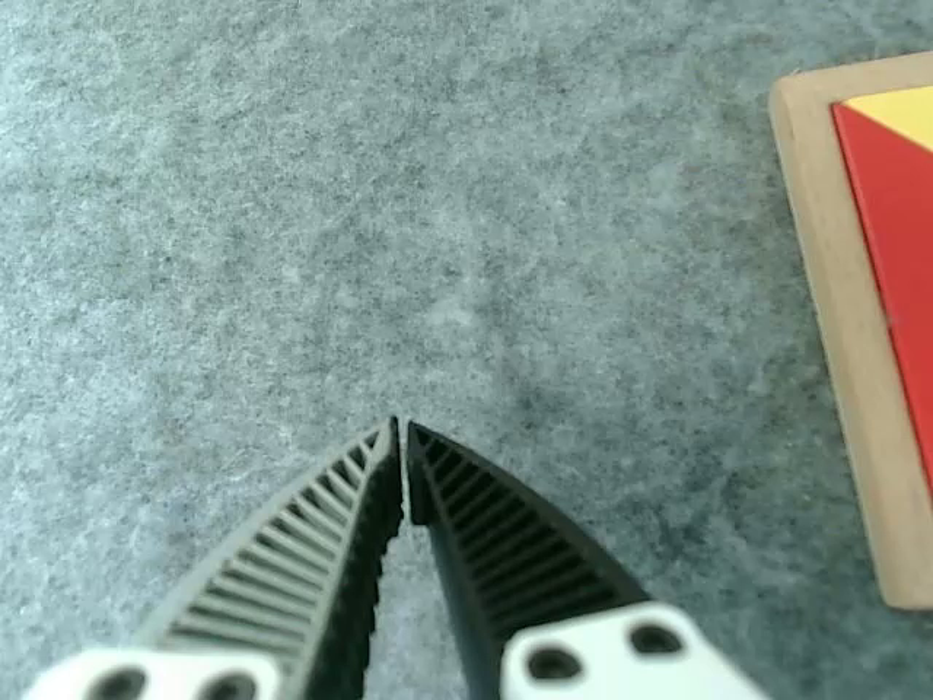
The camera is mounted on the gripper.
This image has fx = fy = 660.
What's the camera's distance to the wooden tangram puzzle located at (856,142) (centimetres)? 14.0
